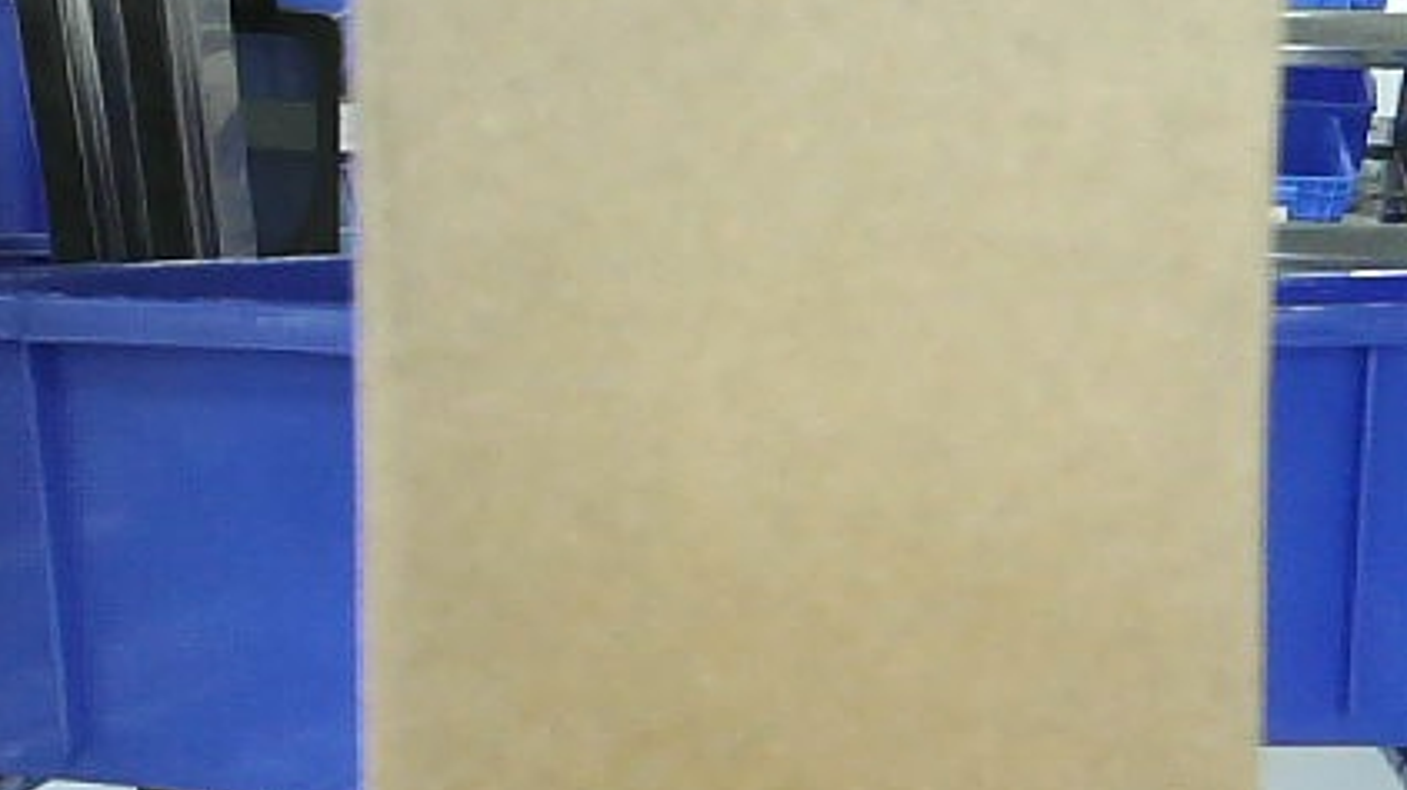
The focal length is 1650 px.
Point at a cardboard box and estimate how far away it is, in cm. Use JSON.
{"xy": [818, 655], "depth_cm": 8.1}
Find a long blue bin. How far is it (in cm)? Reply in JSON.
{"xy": [55, 521], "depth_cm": 55.8}
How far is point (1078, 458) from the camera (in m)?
0.081
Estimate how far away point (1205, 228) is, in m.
0.081
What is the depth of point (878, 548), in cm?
8.1
